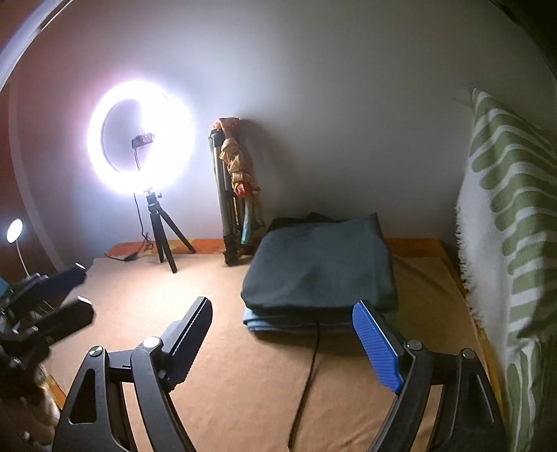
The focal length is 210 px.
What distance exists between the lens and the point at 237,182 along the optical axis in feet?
1.360

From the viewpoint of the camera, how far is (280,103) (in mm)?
368

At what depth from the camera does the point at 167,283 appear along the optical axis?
0.465m

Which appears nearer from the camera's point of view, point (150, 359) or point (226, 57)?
point (150, 359)

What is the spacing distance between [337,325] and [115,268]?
2.189 ft

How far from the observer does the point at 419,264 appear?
16.07 inches

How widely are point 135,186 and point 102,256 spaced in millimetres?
465

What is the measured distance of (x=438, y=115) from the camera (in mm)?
313

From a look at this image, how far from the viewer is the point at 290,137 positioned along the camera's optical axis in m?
0.410

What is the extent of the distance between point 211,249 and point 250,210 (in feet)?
0.587

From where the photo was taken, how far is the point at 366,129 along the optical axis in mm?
376

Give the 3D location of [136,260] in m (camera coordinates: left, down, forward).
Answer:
(0.449, 0.071, 0.562)

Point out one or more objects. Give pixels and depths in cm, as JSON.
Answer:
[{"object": "light blue folded cloth", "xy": [279, 322], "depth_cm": 30.9}]

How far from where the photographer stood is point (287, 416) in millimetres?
209

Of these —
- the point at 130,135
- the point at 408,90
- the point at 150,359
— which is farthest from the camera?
the point at 130,135

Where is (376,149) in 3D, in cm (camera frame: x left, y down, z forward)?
(-20.7, -19.0, 39.7)

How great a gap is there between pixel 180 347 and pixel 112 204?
0.757 m

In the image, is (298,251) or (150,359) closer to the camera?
(150,359)
